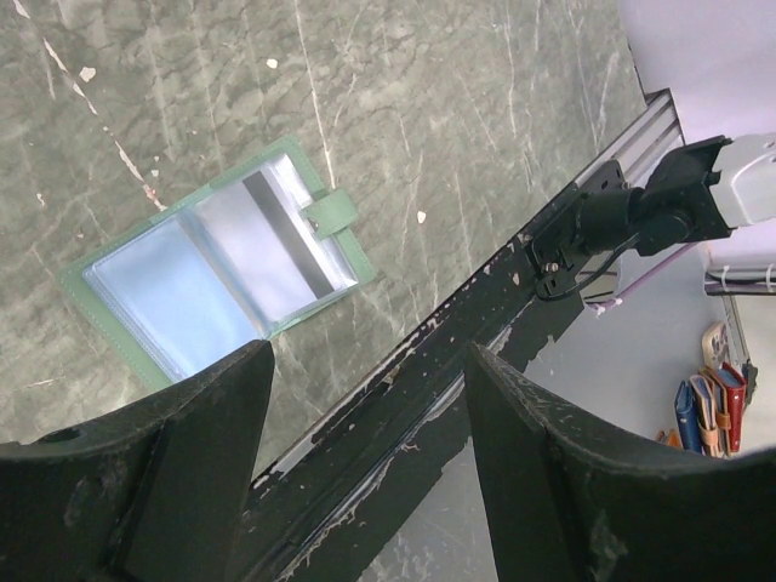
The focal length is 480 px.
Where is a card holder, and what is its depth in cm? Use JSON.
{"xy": [257, 251], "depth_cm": 28.7}
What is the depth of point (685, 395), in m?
0.65
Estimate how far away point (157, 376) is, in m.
0.28
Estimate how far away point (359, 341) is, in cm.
36.0
